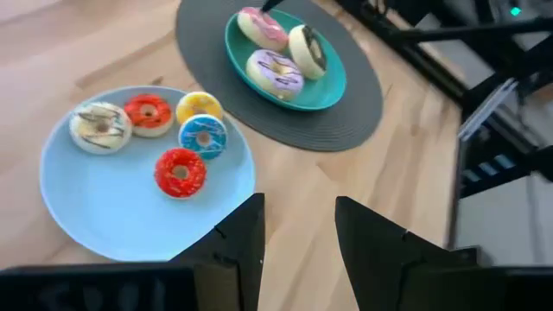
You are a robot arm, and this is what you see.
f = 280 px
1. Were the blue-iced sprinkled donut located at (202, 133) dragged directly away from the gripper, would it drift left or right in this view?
left
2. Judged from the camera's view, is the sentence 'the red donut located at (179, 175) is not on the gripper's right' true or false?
true
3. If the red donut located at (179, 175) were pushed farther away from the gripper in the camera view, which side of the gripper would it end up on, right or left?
left
